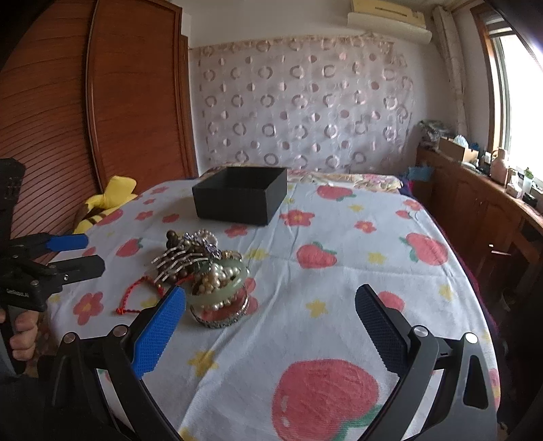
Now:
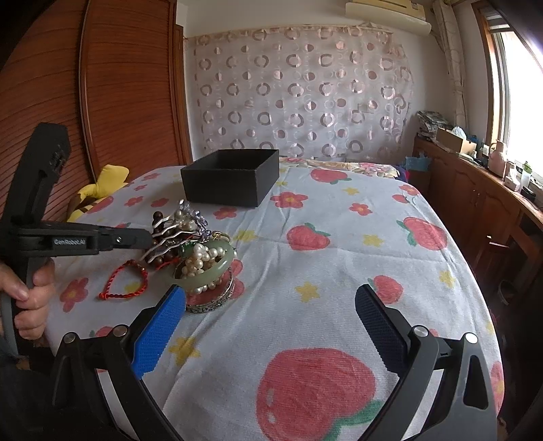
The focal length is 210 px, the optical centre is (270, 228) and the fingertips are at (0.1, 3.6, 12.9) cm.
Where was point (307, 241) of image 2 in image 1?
[315, 259]
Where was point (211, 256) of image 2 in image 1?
[227, 276]
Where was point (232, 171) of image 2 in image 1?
[242, 190]
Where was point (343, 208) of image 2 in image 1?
[349, 225]
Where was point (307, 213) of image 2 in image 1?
[315, 231]
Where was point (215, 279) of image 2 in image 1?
[230, 296]
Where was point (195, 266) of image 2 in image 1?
[212, 284]
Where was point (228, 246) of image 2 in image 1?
[241, 264]
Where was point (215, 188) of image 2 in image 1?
[226, 207]
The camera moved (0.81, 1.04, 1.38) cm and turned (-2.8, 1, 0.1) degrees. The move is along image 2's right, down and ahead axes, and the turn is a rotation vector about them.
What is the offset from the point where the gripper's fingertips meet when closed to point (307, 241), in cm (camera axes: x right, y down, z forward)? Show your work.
In image 1: (315, 259)
Lens distortion: small
Corrected for the turn = (315, 259) rotated by (2.8, -1, -0.1) degrees = (311, 248)
Disparity in y = 248 - 241 = 7 px, too small to triangulate
Depth by eye ≈ 22.9 cm
Right of the camera = (x - centre x) · depth / focal length = (307 - 270) · 22.9 / 210 = 4.0 cm
Down from the camera = (y - centre y) · depth / focal length = (241 - 228) · 22.9 / 210 = 1.4 cm
From the fingertips = (right, down, depth) - fingertips = (4.0, 1.4, 22.9) - (0.1, 3.6, 12.9) = (3.9, -2.2, 10.0) cm
Would the fingertips close on that exact spot? no
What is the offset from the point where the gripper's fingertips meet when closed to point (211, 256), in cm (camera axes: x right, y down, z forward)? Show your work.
In image 1: (227, 276)
Lens distortion: small
Corrected for the turn = (227, 276) rotated by (2.8, -1, -0.1) degrees = (224, 266)
Disparity in x = 224 - 211 = 13 px
Pixels from centre = 224 - 270 = -46 px
Depth = (focal length · move right - pixels from centre · move ahead) / disparity = (210 · 0.81 - (-46) · 1.38) / 13 = (170.1 - (-63.48)) / 13 = 233.58 / 13 = 18.0 cm
Right of the camera ≈ -5.3 cm
Down from the camera ≈ 2.5 cm
From the fingertips = (right, down, depth) - fingertips = (-5.3, 2.5, 18.0) - (0.1, 3.6, 12.9) = (-5.4, -1.1, 5.1) cm
Would the fingertips close on that exact spot? no
